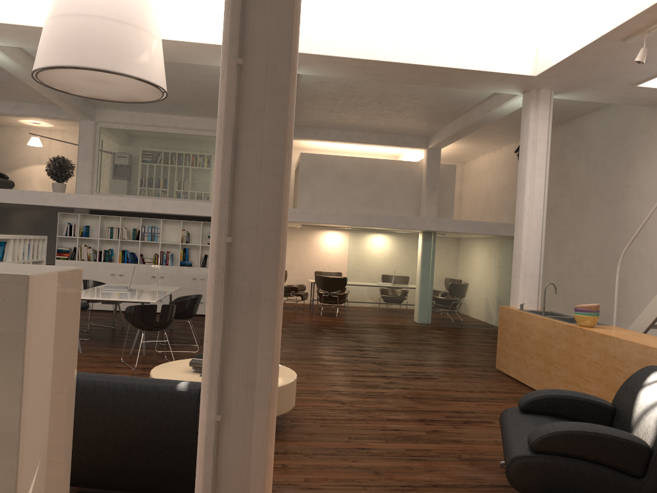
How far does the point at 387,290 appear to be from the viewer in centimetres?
1561

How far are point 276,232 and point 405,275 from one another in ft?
42.1

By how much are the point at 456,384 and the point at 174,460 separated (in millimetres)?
6146

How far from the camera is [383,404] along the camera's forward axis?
7.56 meters

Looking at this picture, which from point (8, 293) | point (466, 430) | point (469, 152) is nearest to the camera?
point (8, 293)

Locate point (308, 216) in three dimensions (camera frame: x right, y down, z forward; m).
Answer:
(-0.53, -0.78, 14.94)

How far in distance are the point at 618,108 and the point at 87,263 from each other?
12.9 meters

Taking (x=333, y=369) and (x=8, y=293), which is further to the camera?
(x=333, y=369)

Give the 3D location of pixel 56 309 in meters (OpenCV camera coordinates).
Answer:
(-0.99, 0.23, 2.06)

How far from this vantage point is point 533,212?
9.85 m

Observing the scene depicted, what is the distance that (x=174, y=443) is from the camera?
11.8 feet

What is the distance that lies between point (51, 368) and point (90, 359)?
7.77 metres

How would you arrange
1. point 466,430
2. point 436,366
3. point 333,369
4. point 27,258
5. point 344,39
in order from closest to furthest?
point 466,430 < point 344,39 < point 333,369 < point 436,366 < point 27,258

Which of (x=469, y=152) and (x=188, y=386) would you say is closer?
(x=188, y=386)

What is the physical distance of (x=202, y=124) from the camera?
15498mm

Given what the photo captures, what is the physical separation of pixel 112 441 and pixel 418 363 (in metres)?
7.56

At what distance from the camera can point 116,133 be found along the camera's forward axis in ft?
50.5

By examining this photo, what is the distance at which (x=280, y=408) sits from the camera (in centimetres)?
598

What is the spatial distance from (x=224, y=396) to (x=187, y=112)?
13.0m

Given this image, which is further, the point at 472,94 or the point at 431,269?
the point at 431,269

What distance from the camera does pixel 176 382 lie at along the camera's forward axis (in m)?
3.66

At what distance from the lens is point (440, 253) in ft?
51.8

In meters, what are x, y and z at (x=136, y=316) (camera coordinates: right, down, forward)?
(-2.96, 1.07, 8.78)
